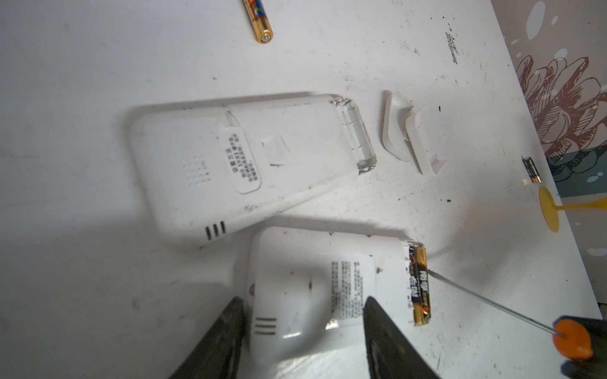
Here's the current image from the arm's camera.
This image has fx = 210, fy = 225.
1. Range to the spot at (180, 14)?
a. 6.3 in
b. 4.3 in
b
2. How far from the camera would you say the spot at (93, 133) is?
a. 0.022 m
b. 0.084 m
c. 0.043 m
b
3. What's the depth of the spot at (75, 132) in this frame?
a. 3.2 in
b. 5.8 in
a
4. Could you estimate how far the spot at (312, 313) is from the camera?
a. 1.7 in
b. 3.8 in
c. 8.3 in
b
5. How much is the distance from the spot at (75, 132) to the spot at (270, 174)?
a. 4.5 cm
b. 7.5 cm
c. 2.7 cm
b
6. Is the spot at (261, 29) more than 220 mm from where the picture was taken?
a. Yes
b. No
b
